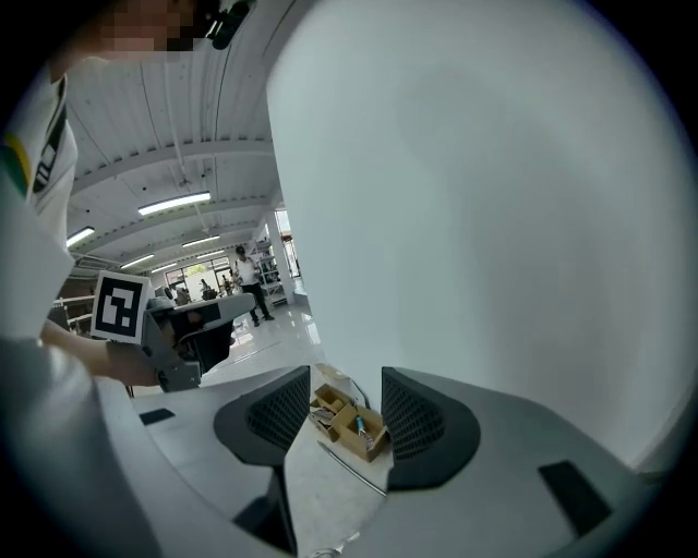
* **point <311, 145> vs point <414, 283> nearer camera:** point <414, 283>
* **point <453, 244> depth from viewpoint:** 31.6 centimetres
* **lens-to-point <493, 245> distance:** 25.3 centimetres
